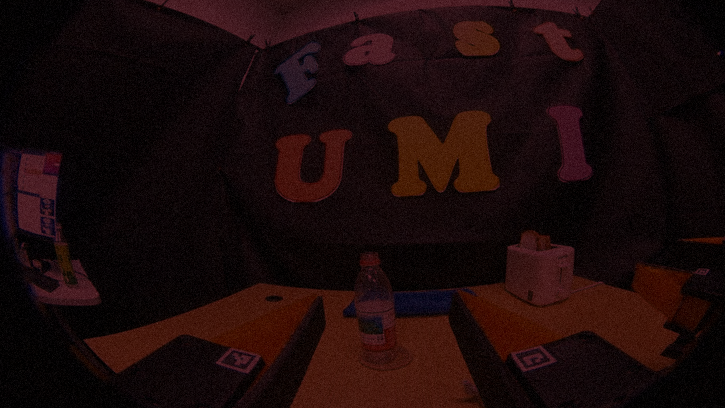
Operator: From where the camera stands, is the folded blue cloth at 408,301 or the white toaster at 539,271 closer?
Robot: white toaster
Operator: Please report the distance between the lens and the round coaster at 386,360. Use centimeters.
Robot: 30.2
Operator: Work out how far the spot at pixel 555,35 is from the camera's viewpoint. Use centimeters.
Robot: 50.6
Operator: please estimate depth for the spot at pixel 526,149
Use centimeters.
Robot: 58.6
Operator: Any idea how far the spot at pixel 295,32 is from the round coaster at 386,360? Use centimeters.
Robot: 150.7
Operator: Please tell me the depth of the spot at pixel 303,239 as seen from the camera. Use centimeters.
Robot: 73.6
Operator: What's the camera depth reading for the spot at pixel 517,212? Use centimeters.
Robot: 58.5
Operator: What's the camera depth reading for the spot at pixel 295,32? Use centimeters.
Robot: 100.3
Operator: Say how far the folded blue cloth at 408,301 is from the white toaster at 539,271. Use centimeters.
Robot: 29.8
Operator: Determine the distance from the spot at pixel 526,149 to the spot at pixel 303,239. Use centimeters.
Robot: 71.6
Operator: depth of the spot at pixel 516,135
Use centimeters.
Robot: 60.0
